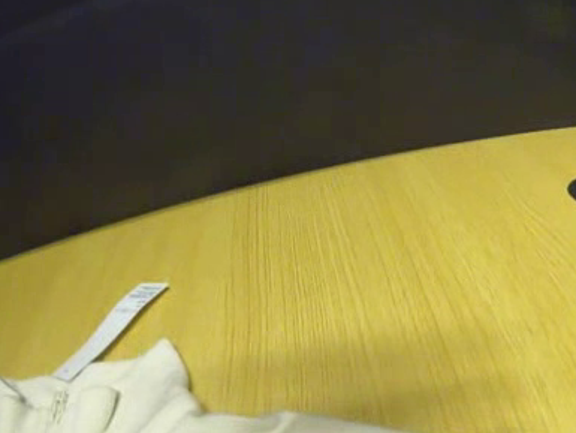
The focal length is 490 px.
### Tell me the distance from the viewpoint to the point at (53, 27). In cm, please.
It's 34.3 centimetres away.

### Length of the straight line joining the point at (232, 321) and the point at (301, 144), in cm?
Best guess: 22.2 centimetres.

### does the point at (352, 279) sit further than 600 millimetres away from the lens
No.

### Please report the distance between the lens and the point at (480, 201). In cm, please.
It's roughly 37.9 centimetres from the lens.

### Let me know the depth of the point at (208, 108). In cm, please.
About 42.6 centimetres from the camera.

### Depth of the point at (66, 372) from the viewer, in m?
Maybe 0.304 metres.

